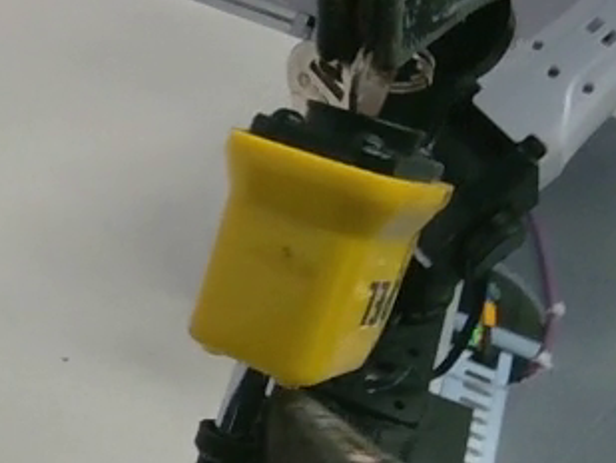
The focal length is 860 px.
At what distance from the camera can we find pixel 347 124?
131 mm

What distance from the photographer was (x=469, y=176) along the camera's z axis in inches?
18.49

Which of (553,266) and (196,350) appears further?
(553,266)

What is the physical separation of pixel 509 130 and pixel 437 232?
0.061m

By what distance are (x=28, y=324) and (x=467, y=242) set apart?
0.251 m

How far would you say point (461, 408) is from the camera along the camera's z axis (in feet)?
1.793

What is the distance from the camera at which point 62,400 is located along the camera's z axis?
0.472 meters

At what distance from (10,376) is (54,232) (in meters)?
0.110

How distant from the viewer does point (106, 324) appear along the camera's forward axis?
51.1 cm

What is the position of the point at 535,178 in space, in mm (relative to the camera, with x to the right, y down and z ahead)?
(110, -25, 476)

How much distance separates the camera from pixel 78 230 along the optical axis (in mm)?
548

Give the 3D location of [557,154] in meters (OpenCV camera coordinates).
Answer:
(0.120, -0.037, 0.476)

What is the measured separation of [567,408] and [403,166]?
1.578ft

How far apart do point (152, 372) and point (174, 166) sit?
166 millimetres

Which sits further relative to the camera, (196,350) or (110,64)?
(110,64)

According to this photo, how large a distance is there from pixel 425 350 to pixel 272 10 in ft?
1.105

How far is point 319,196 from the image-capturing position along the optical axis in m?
0.123

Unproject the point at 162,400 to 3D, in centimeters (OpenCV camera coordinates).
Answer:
(-8.5, 9.8, 49.2)

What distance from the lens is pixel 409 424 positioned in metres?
0.524

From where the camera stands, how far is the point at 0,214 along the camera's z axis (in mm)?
538
